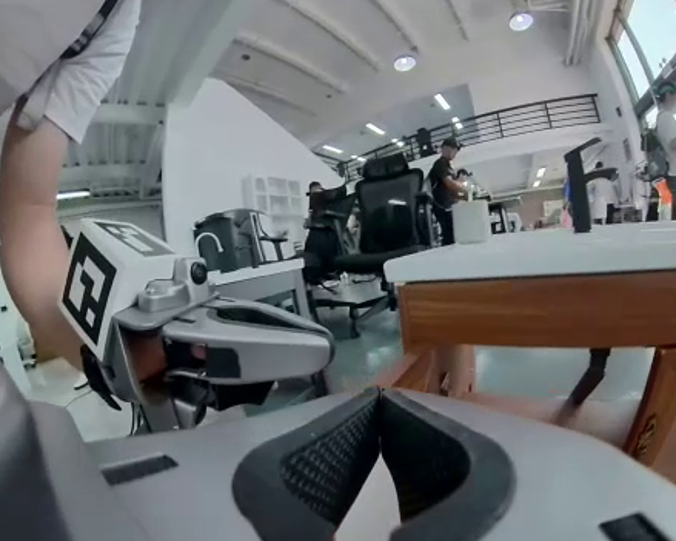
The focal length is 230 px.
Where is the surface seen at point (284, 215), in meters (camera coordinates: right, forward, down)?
(-1.020, 4.324, -1.029)

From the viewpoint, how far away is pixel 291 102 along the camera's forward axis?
7.59 m

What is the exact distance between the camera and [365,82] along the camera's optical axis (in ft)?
22.48

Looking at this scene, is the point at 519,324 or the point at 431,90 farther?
the point at 431,90

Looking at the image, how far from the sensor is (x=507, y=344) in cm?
20.3

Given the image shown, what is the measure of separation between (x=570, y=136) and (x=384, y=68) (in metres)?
6.05

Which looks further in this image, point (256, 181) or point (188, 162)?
point (256, 181)

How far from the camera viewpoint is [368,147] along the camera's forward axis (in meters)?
8.97

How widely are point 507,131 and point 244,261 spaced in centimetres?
700.3

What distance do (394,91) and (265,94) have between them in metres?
4.35

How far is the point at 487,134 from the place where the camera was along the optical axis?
4.82 metres

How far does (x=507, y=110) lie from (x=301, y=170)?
560.7 cm

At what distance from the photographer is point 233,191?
3.49 metres

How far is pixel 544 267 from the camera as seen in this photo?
0.553ft

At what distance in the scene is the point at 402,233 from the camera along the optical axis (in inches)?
63.64

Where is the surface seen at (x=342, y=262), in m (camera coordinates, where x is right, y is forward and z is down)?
(0.025, 1.345, -0.044)
